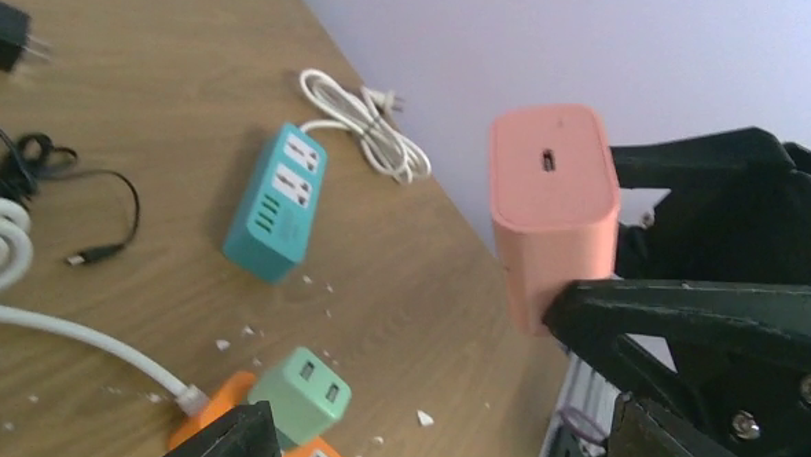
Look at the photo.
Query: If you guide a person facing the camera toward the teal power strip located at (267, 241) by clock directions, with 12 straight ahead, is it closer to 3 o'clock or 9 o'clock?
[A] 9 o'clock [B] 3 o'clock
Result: [B]
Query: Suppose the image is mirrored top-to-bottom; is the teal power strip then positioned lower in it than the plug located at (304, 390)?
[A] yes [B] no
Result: [A]
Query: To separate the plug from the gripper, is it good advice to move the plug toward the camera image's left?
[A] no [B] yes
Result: [B]
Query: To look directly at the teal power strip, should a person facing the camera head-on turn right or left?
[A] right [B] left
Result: [A]
